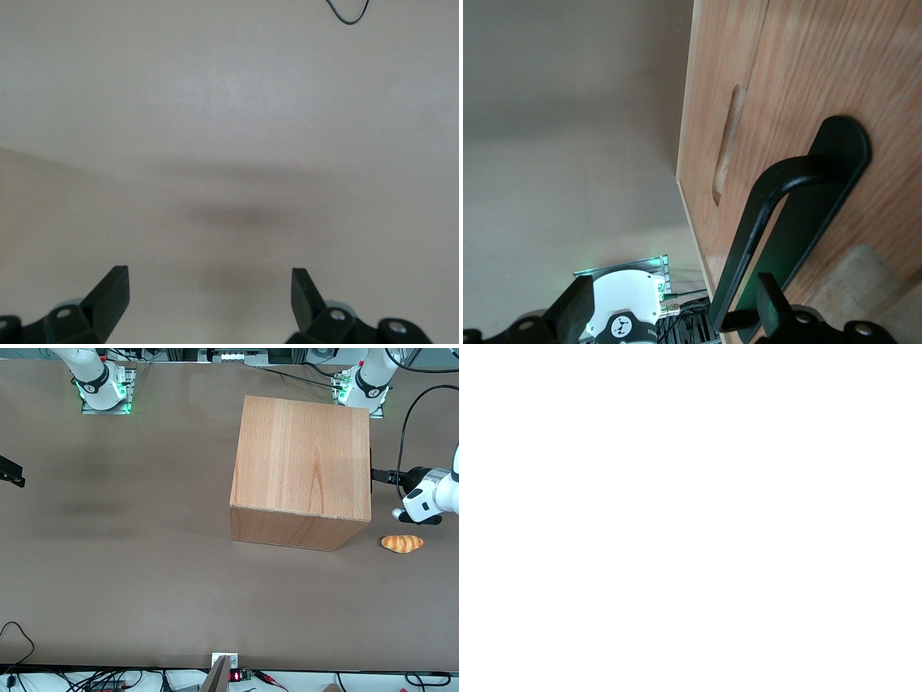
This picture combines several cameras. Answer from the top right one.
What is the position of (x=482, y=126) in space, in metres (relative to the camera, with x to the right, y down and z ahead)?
(-0.258, -0.059, 0.335)

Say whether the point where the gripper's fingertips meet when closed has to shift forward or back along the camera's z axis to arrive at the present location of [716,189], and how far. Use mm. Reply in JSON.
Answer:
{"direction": "forward", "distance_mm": 129}

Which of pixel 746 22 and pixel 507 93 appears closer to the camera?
pixel 746 22

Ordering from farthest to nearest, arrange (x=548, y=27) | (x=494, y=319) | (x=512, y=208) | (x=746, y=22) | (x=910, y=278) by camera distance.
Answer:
1. (x=494, y=319)
2. (x=512, y=208)
3. (x=548, y=27)
4. (x=746, y=22)
5. (x=910, y=278)

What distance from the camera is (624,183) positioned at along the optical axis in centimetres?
45.1

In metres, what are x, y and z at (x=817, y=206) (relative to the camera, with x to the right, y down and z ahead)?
(0.061, 0.015, 0.137)

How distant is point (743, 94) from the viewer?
0.721 ft

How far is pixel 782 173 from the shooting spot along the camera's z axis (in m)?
0.125

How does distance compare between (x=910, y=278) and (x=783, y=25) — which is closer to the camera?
(x=910, y=278)

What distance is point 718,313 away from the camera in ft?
0.648

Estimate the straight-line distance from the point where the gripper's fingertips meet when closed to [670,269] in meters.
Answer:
0.528

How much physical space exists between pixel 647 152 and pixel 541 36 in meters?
0.193

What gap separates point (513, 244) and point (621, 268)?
21.3cm

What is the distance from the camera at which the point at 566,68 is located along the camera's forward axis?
1.033 ft

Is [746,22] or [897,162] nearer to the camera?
[897,162]

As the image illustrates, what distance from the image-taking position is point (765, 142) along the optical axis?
189 mm

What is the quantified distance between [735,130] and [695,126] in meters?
0.118

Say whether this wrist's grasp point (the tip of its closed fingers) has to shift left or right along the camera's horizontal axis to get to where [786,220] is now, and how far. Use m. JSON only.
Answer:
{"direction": "right", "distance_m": 0.066}

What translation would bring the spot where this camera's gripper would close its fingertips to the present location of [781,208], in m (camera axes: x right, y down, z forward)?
(0.064, -0.033, 0.003)

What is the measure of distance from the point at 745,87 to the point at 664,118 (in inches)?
7.63

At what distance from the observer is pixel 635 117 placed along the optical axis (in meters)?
0.378

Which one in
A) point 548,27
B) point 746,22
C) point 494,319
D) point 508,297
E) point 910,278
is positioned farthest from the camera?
point 494,319

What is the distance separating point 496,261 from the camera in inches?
19.55

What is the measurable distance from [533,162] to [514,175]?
35mm

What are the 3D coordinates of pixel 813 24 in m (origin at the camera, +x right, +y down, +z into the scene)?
(0.059, -0.075, 0.137)

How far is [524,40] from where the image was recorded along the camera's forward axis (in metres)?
0.288

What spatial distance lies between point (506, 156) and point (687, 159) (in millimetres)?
242
